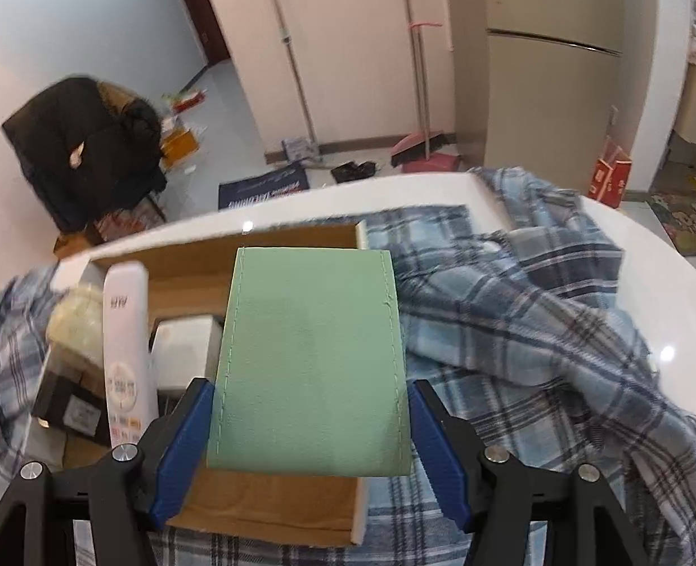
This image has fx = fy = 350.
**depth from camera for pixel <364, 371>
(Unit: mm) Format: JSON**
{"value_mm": 121}

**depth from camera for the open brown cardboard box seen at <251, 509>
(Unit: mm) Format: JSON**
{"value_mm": 159}

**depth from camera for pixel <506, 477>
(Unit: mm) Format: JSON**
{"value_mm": 66}

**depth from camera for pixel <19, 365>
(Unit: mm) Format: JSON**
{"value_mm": 214}

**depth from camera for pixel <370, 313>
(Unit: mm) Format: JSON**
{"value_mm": 135}

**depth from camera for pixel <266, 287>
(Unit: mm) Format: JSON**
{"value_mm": 138}

